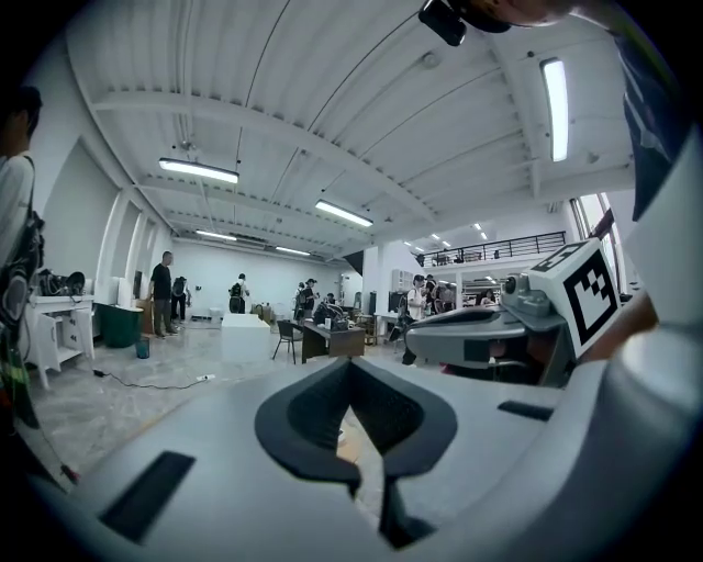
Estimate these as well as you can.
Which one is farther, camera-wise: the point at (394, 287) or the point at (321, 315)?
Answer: the point at (394, 287)
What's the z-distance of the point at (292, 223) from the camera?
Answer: about 4.03 m
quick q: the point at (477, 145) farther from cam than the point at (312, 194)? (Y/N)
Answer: N
